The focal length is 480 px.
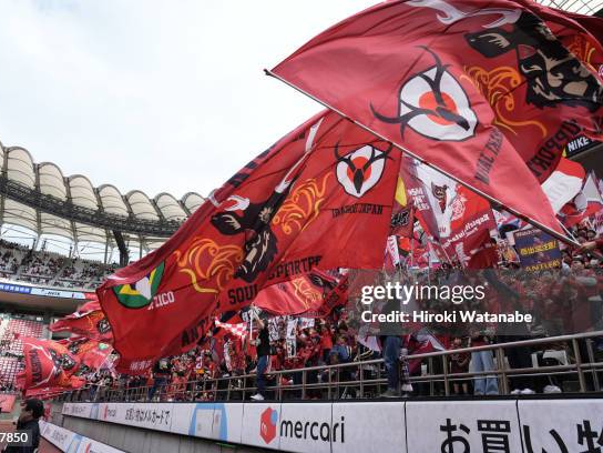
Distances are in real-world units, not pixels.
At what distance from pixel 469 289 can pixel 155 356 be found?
12.6 feet

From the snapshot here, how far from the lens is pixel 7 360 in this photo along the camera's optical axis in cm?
3966

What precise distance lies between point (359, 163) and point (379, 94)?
1.96 m

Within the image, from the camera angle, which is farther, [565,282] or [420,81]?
[565,282]

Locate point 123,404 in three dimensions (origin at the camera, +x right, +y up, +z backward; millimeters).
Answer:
(-6011, -6010, -15870)

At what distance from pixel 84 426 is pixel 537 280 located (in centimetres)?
2242

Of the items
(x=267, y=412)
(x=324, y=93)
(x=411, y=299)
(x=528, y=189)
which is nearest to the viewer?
(x=528, y=189)

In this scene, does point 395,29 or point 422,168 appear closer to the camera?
point 395,29

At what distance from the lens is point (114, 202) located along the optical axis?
1741 inches

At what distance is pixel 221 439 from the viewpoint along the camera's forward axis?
29.3 ft

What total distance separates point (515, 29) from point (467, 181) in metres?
1.88

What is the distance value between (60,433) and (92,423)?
1.32 meters

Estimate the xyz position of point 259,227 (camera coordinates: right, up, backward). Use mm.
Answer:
(-534, -7, -6072)

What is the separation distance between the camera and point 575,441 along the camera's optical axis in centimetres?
352

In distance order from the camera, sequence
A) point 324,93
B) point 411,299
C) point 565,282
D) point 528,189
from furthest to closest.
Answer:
1. point 411,299
2. point 565,282
3. point 324,93
4. point 528,189

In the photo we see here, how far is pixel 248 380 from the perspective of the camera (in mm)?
9815

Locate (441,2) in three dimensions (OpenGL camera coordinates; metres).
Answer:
(1.29, 2.06, -4.42)

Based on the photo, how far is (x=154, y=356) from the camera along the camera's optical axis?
226 inches

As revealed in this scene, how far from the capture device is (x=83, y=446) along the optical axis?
43.7 feet

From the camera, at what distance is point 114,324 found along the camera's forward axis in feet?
20.1

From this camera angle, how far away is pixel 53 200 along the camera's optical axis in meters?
41.7

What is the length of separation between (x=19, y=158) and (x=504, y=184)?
139ft

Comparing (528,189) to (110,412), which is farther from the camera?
(110,412)
